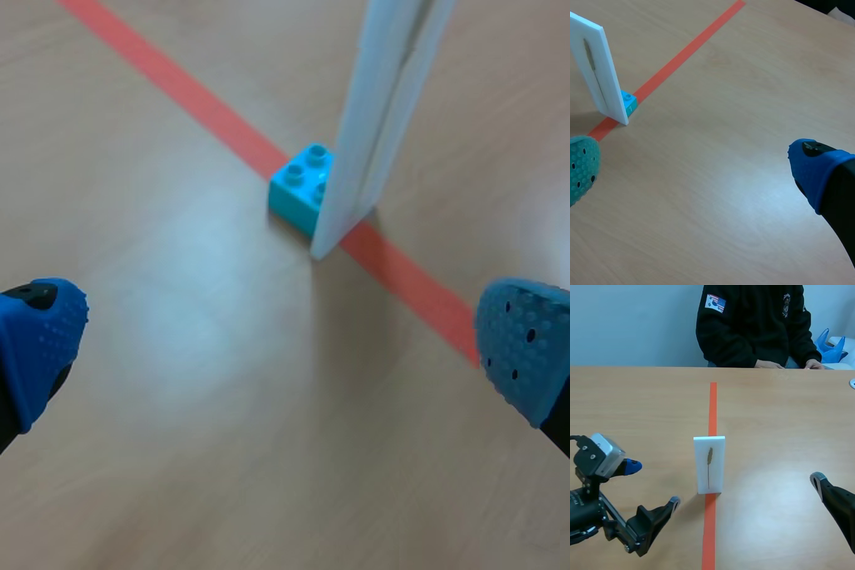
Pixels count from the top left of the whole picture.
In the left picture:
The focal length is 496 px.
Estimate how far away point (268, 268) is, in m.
0.21
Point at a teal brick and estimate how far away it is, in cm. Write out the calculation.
Position in the image: (304, 184)
Opposite edges: (287, 223), (308, 146)
Span in the image = sqrt((308 - 287)^2 + (223 - 146)^2) = 80 px
Physical span: about 3.3 cm
Depth = focal length * physical span / span in the image = 496 * 3.3 / 80 = 20.5 cm
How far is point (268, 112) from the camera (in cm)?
24.8
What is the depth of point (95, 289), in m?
0.20
